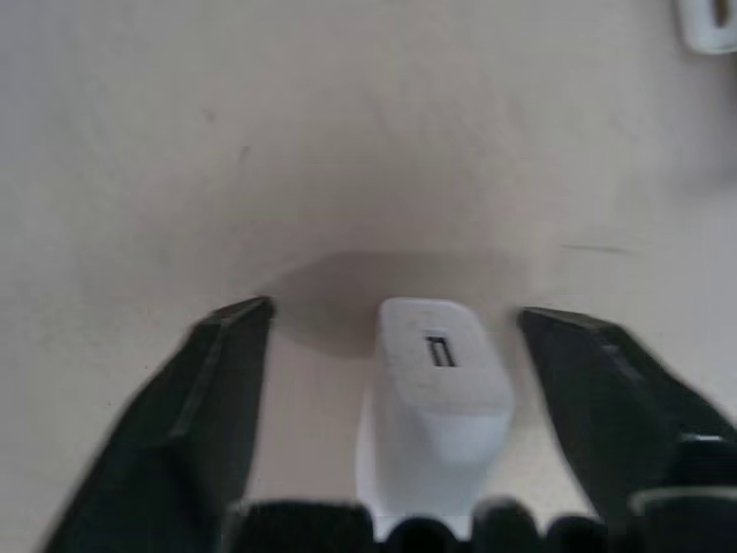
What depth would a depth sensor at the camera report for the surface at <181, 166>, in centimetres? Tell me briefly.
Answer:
About 9.3 centimeters.
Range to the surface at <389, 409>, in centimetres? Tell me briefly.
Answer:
Approximately 8.3 centimeters.
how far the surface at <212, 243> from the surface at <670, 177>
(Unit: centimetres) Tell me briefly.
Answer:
That's roughly 10.8 centimeters.
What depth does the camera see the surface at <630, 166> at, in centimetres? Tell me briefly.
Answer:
Approximately 10.4 centimeters.
